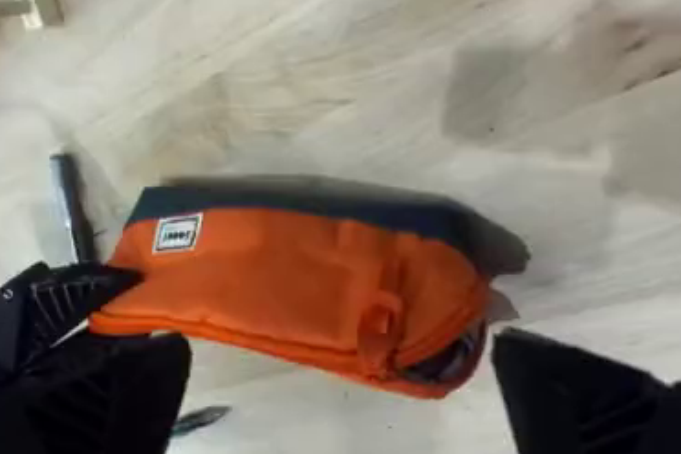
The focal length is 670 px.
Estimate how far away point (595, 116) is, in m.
0.277
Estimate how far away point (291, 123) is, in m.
0.352
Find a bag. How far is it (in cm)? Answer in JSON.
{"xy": [291, 282], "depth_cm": 30.3}
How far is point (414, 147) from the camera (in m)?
0.323
